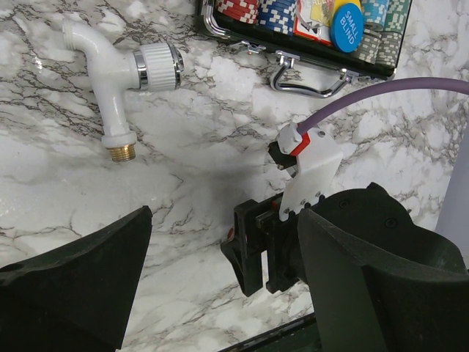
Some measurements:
(1) How far forward is the blue disc located at 347,22, measured from the fingertips along where the gripper points?
[A] 21 inches
[B] 10 inches
[C] 5 inches
[D] 46 inches
Solution: [B] 10 inches
(2) How far forward is the white plastic tap fitting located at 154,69, measured from the fingertips along where the gripper points?
[A] 18 inches
[B] 10 inches
[C] 5 inches
[D] 3 inches
Solution: [C] 5 inches
(3) Find the left/right offset of the blue disc located at 347,22 relative to the tips of the gripper.
[A] 5 inches left
[B] 5 inches right
Solution: [B] 5 inches right
(4) left or right to line up w/ the white plastic tap fitting?
[A] left
[B] right
Solution: [A] left
